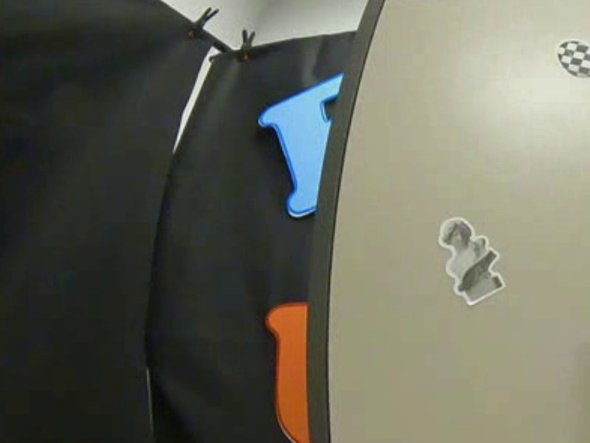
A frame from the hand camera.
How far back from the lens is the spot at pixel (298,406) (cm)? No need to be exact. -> About 72 cm.
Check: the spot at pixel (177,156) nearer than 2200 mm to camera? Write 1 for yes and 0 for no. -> 1
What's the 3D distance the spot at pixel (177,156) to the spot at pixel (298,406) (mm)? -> The distance is about 584 mm.
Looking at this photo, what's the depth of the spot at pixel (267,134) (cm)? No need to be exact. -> 94 cm, roughly.
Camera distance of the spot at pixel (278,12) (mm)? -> Somewhere near 1108 mm.
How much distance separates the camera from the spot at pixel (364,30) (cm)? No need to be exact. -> It's about 40 cm away.
